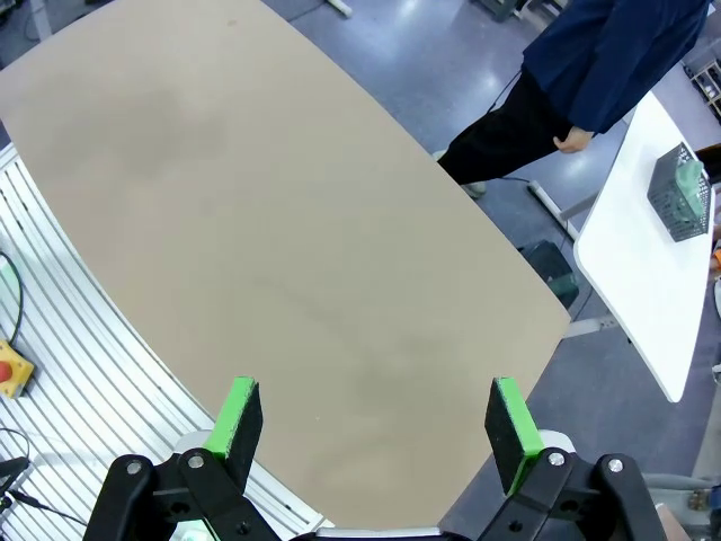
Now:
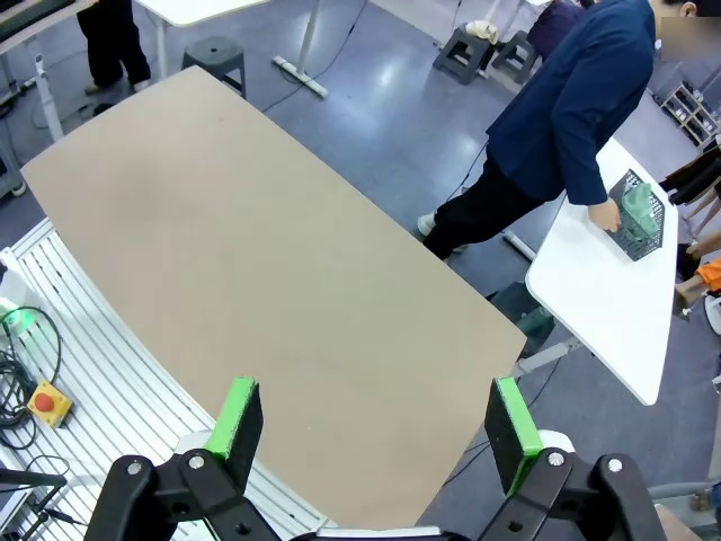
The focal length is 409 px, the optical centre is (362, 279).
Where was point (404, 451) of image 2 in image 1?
[429, 448]
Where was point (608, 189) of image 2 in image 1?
[656, 157]
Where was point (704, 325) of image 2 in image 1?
[711, 308]
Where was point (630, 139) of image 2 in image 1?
[663, 103]
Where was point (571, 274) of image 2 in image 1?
[618, 248]
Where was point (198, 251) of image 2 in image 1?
[190, 183]
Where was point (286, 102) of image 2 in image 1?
[306, 17]
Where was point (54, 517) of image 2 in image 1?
[19, 501]
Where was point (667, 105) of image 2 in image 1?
[697, 79]
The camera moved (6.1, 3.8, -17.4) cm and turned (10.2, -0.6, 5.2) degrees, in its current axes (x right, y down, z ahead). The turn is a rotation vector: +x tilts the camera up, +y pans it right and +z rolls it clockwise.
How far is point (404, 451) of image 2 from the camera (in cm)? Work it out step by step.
Match in image 1: (429, 448)
Lens distortion: too large to triangulate
Depth by eye ≈ 72.8 cm
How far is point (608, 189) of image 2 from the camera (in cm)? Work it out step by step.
Match in image 1: (656, 157)
Lens distortion: too large to triangulate
Depth by eye ≈ 135.1 cm
